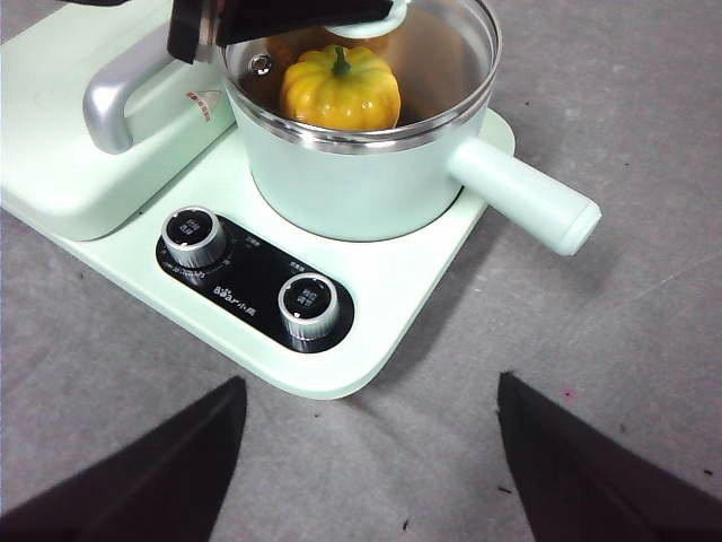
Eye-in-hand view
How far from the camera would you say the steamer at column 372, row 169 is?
Approx. 26.6 cm.
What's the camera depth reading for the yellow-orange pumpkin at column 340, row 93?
Approx. 32.2 cm.
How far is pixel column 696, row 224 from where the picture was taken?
Approx. 40.6 cm.
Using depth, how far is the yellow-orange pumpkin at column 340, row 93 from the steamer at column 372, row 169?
Approx. 8.4 cm.
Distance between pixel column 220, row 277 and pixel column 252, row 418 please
Approx. 9.1 cm.
